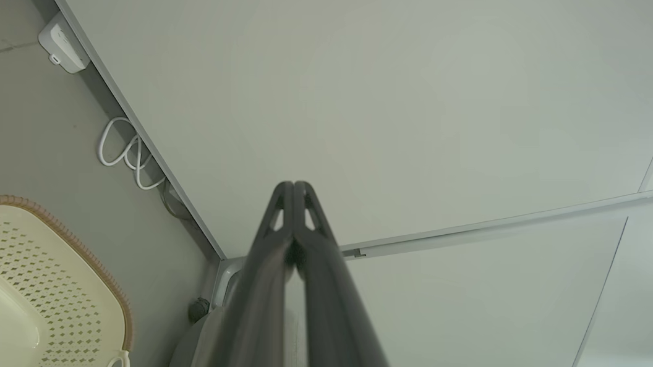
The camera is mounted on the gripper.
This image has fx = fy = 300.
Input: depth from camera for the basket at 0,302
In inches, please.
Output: Roughly 14.7 in.
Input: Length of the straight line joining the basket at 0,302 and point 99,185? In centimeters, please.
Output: 28.2 cm or so.
